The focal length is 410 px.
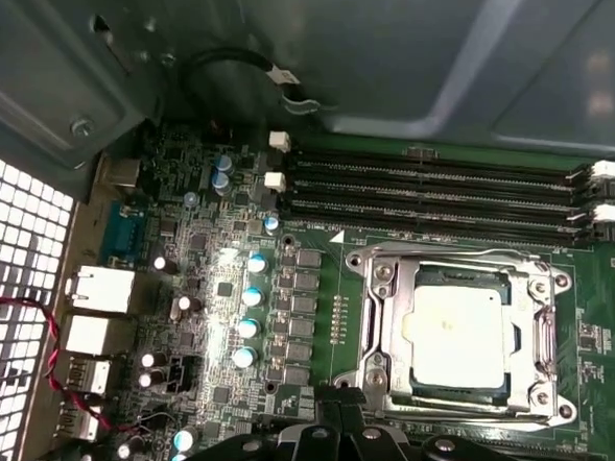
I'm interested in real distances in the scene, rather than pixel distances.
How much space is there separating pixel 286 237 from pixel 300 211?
0.014 meters

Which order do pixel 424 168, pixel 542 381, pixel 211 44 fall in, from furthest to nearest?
1. pixel 424 168
2. pixel 542 381
3. pixel 211 44

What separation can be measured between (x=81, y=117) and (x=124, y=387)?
11.7 centimetres

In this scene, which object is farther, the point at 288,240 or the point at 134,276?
the point at 288,240

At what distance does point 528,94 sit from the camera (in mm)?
161

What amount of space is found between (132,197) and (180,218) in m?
0.025

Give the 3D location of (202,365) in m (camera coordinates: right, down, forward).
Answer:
(-0.047, 0.061, 0.184)

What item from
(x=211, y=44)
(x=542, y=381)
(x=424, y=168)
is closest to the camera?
(x=211, y=44)

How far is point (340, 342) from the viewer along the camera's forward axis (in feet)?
0.605

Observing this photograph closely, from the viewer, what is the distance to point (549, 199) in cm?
19.4

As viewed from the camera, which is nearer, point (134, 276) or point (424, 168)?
point (134, 276)

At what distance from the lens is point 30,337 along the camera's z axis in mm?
148

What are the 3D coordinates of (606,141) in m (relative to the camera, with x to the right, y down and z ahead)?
(0.138, -0.041, 0.189)

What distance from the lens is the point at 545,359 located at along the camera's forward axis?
17.5 centimetres

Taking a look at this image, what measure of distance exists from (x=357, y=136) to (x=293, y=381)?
0.120m

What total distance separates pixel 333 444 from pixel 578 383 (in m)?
0.139

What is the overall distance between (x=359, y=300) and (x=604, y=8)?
0.134 metres

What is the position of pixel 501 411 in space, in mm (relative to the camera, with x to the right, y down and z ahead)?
(82, 76, 172)

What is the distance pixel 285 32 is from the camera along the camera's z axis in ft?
0.482

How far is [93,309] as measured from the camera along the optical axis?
163 mm

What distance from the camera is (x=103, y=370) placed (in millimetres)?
170

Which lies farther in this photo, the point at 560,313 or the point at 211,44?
the point at 560,313

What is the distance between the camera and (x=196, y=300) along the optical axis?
0.187 metres
